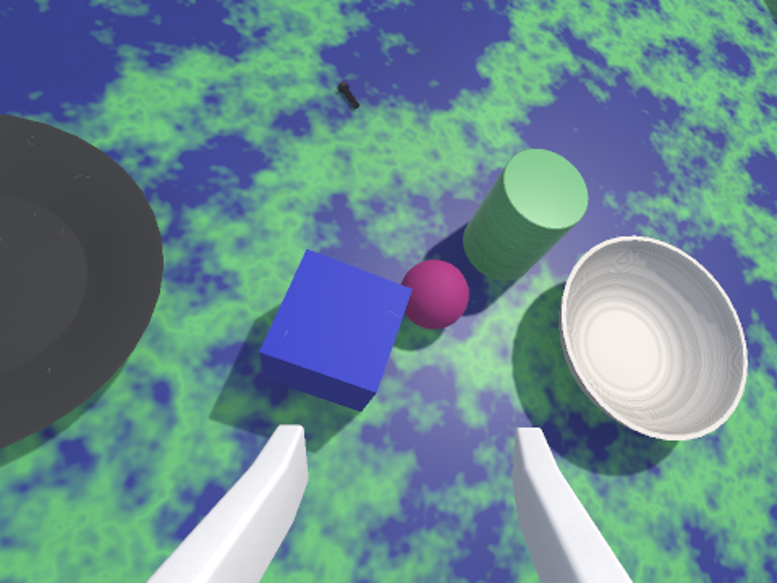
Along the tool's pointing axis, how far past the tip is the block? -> 11.3 cm
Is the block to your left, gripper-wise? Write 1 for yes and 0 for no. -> 1
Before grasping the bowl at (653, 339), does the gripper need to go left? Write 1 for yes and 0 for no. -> 0
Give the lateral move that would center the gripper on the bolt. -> Left by 6.0 cm
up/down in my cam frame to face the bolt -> Up
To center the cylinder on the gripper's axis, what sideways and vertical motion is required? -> Right by 5.5 cm; up by 3.5 cm
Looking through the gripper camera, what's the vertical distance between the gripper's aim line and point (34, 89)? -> Up by 10.0 cm
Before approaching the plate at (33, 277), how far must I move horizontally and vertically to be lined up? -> Left by 21.1 cm; up by 0.7 cm
